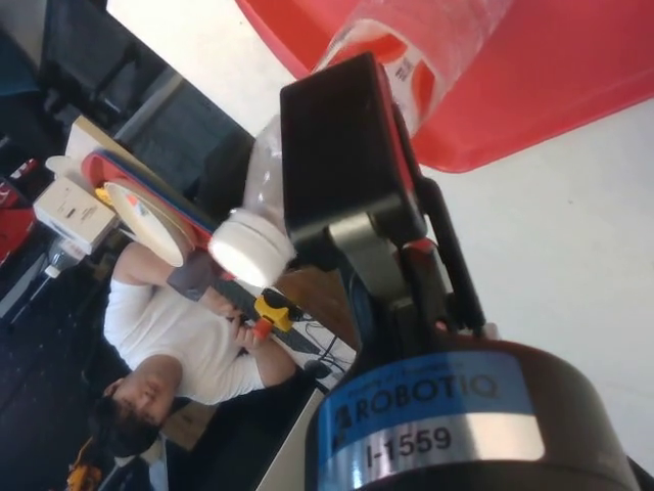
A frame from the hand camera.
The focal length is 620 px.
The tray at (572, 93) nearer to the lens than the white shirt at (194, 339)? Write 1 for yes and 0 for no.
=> 1
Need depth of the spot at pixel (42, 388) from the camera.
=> Roughly 413.6 centimetres.
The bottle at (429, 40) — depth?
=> It's about 23.7 centimetres away.
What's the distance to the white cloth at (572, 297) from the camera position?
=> Maybe 59.7 centimetres.
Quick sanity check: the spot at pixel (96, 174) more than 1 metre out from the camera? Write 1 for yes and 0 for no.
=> 1
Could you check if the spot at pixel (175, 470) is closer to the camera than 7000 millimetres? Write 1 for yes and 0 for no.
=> 1
